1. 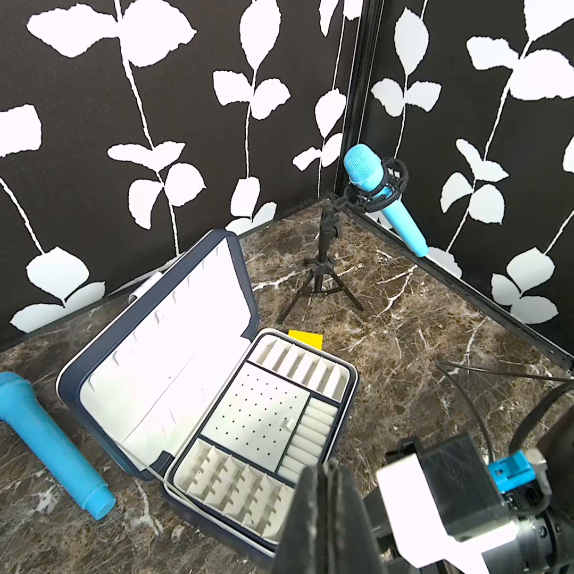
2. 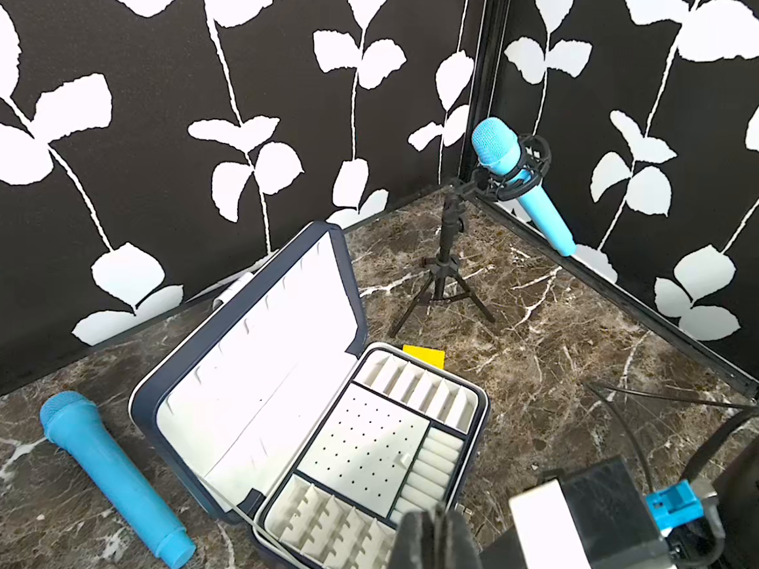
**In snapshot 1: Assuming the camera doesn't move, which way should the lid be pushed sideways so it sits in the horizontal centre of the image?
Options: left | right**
right

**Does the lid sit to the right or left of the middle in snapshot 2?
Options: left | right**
left

